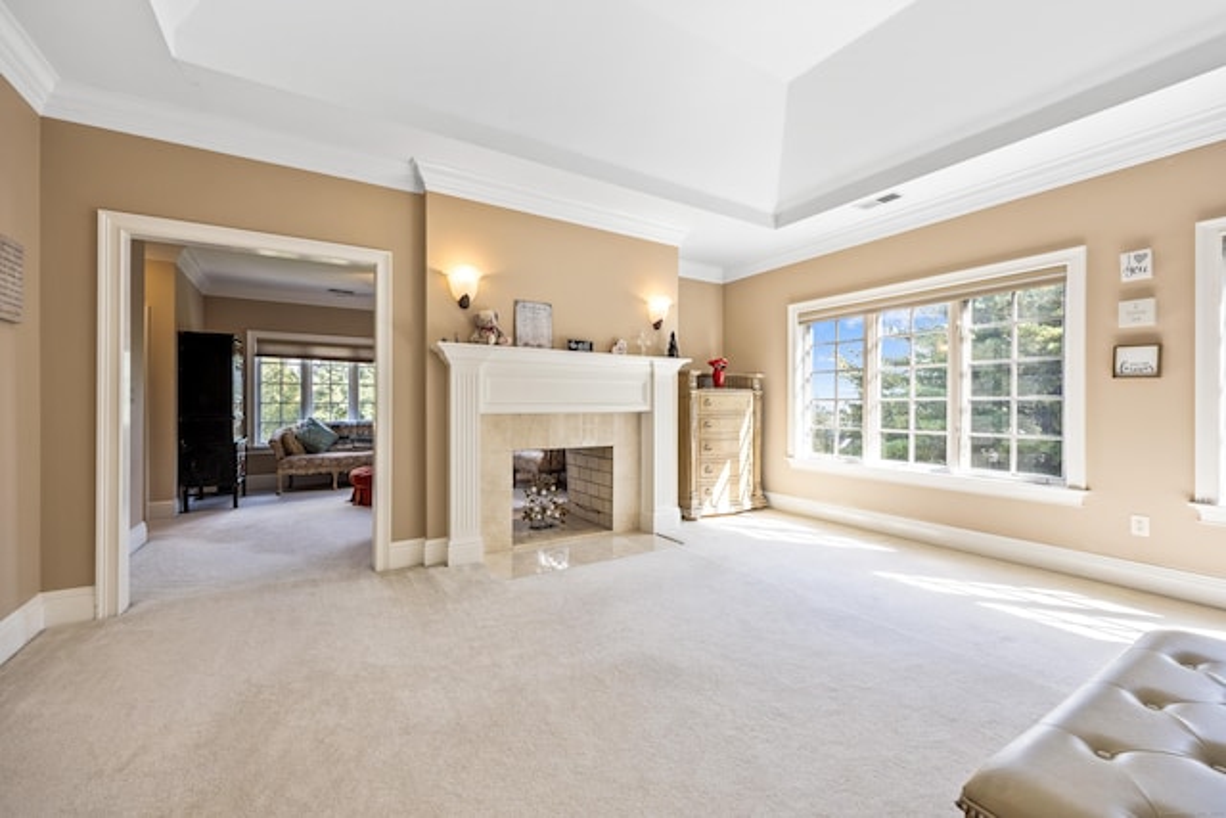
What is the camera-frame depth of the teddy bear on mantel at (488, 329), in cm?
382.2
